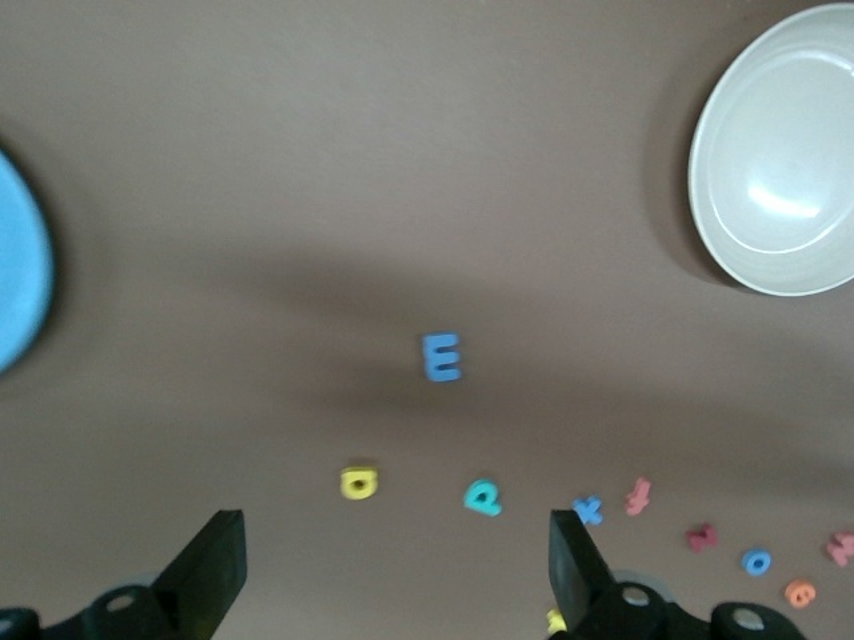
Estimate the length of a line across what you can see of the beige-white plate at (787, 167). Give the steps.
Real size ~ 18.6 cm
Opposite edges: (770, 28), (770, 294)
Apparent size = 294 - 28 = 266 px
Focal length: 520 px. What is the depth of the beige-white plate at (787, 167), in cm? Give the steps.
Depth = focal length * real size / apparent size = 520 * 18.6 / 266 = 36.4 cm
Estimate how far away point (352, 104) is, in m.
0.339
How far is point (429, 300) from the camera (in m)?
0.382
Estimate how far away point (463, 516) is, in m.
0.437
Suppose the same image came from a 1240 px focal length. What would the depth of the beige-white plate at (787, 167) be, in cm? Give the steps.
Depth = focal length * real size / apparent size = 1240 * 18.6 / 266 = 86.7 cm
